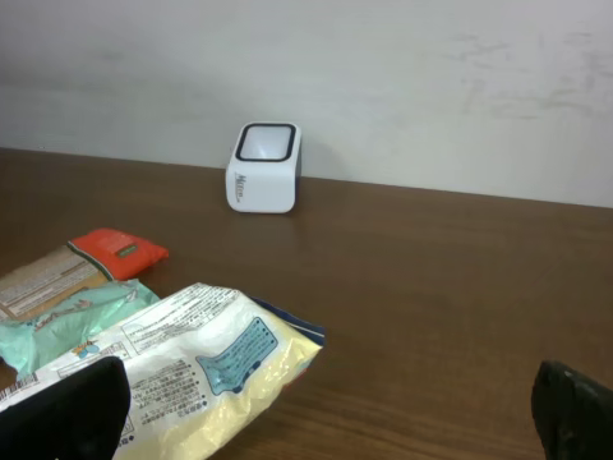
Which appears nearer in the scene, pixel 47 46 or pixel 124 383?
pixel 124 383

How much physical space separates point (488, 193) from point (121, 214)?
513mm

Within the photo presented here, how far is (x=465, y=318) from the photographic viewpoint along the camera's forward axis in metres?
0.365

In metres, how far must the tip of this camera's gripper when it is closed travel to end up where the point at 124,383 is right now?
0.047

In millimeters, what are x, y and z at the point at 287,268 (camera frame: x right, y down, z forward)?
(-19, 41, 442)

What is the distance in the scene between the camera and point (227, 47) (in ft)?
1.997

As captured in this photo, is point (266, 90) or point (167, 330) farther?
point (266, 90)

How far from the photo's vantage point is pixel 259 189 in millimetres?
537

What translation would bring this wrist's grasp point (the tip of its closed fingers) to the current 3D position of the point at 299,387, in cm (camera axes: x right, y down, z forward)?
(-1.0, 8.2, 21.1)

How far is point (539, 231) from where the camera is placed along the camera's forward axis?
0.495 m

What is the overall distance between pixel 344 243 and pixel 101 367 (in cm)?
40.8

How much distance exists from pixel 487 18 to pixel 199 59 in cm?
40.6

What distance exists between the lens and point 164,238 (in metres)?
0.507

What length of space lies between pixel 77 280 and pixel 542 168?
572 mm

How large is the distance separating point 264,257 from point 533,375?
0.921ft

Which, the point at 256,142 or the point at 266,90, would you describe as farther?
the point at 266,90

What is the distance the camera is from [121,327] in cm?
31.1

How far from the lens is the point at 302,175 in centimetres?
66.9

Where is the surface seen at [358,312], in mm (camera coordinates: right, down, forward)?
(48, 75, 377)

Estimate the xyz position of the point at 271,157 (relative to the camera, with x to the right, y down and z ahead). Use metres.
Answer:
(-0.045, -0.095, 0.547)

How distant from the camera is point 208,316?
319mm

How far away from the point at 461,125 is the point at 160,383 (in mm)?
487

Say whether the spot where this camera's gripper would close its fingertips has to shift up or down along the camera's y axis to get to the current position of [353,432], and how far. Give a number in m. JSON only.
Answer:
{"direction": "down", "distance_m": 0.099}

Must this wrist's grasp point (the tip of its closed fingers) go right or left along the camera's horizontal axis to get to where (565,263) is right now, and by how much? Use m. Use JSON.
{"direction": "right", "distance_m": 0.277}

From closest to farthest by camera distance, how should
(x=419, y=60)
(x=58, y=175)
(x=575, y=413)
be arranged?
(x=575, y=413) < (x=419, y=60) < (x=58, y=175)

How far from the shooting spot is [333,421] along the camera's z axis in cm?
28.0

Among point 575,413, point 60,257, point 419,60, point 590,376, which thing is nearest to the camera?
point 575,413
